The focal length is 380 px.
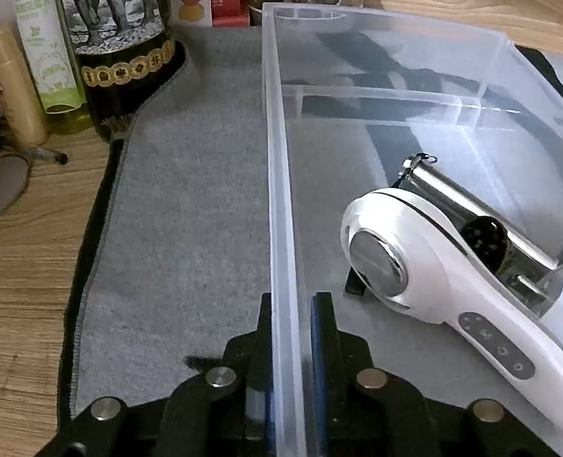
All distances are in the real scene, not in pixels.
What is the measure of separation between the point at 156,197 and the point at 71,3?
12.4cm

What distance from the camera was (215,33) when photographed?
0.256 m

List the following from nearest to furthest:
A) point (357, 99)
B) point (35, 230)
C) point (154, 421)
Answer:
1. point (154, 421)
2. point (35, 230)
3. point (357, 99)

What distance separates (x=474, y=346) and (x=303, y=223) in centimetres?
10.4

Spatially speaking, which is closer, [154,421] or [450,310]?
[154,421]

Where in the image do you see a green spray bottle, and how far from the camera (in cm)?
(41, 17), 17.9 cm

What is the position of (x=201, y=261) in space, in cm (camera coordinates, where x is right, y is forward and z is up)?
(-3.8, 17.6, -1.6)

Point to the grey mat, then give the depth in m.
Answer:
[191,194], 0.199 m

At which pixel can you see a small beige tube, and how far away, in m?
(10, 84), 0.201 m

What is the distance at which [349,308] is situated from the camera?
0.165 meters

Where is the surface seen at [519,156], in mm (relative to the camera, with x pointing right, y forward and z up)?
(147, 196, 44)

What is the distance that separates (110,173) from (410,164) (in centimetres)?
17.7

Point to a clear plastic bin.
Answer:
[478,72]

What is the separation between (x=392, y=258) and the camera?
0.137 m

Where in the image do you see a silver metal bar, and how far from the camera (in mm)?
[472,206], 178 mm

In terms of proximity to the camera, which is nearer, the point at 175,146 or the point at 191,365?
the point at 191,365

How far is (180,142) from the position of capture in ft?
0.717

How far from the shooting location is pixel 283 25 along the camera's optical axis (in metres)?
0.192

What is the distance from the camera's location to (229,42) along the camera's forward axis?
25.8 cm

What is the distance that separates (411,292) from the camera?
138mm

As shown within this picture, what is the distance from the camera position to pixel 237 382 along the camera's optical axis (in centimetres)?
7.8

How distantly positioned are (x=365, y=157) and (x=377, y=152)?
1.1 centimetres
